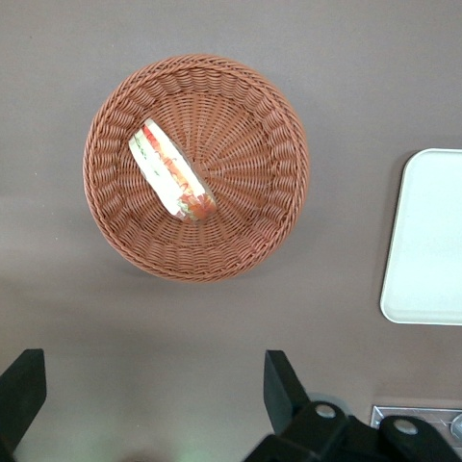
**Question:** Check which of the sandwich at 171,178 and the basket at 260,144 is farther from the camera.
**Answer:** the basket

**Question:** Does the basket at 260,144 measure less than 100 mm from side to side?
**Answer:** no

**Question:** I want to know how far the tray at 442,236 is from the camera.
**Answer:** 55.1 cm

